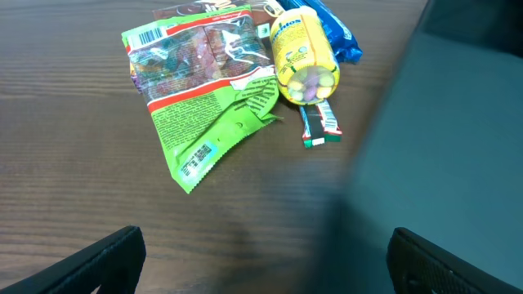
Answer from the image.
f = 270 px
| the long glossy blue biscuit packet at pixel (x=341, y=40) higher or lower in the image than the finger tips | Higher |
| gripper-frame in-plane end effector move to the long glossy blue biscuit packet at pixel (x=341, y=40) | Right: 3.6 inches, then up: 1.9 inches |
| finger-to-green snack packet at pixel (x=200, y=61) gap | 8.3 inches |
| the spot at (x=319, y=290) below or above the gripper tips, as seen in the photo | Below |
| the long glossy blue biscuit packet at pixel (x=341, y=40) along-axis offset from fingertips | 10.3 inches |
